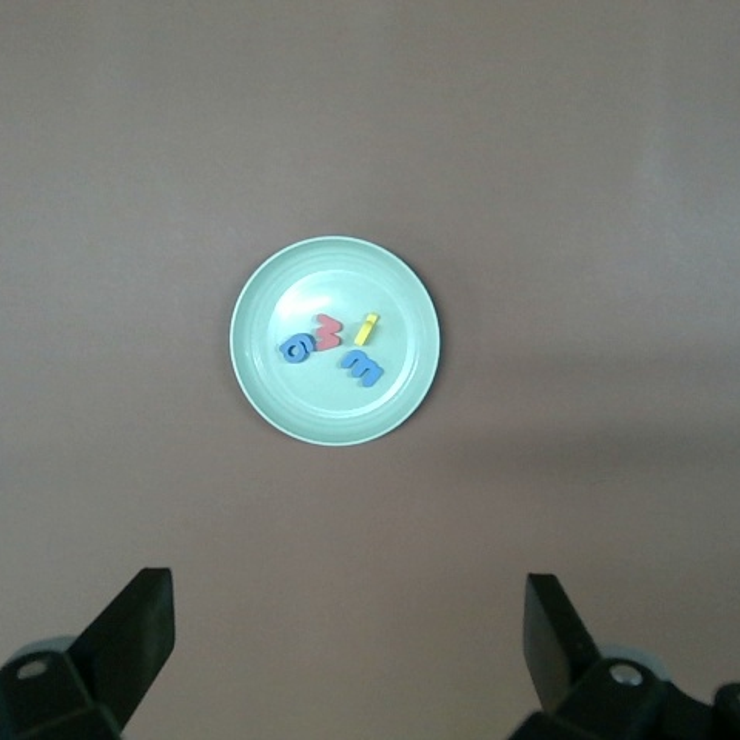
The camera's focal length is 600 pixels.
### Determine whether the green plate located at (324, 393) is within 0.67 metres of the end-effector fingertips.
yes

